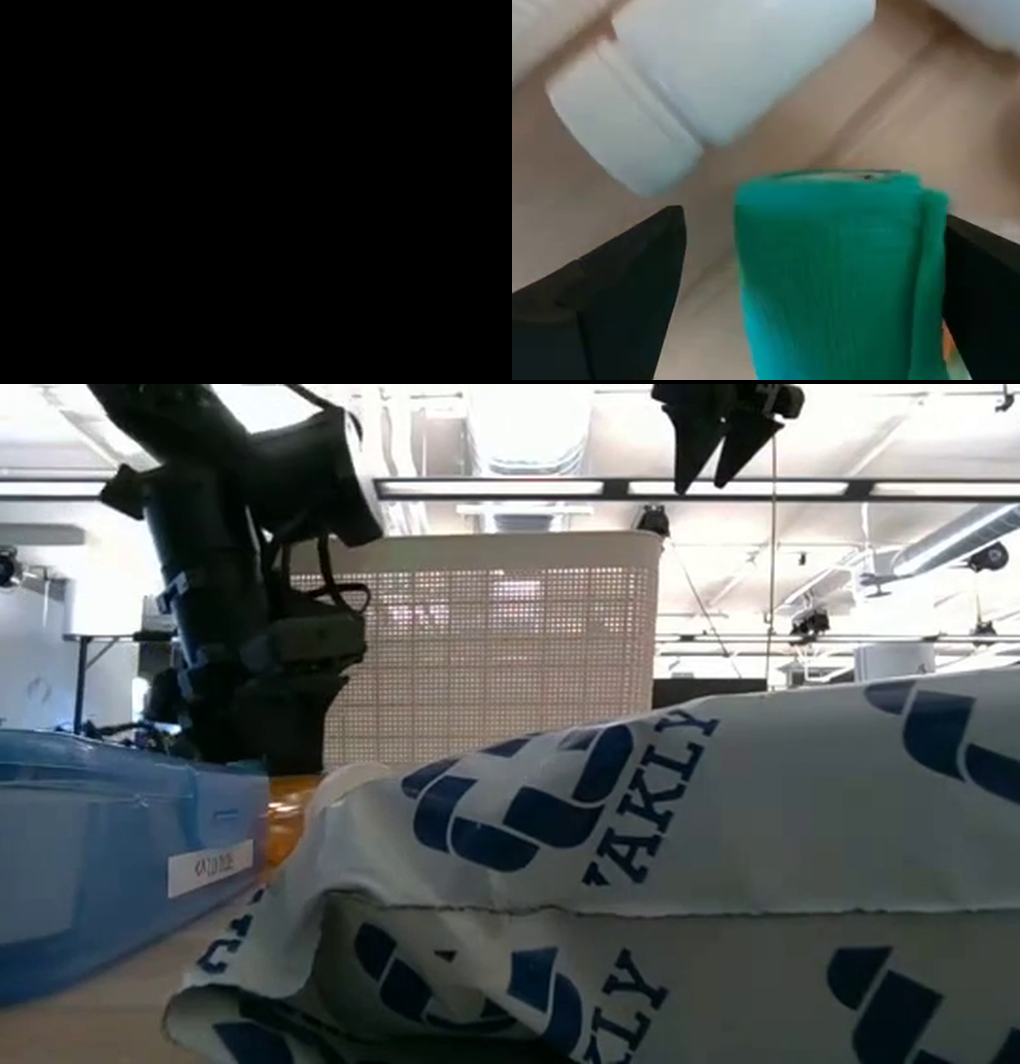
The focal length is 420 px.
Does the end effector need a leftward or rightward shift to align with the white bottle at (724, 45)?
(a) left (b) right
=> a
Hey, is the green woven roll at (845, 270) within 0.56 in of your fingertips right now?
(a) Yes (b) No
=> b
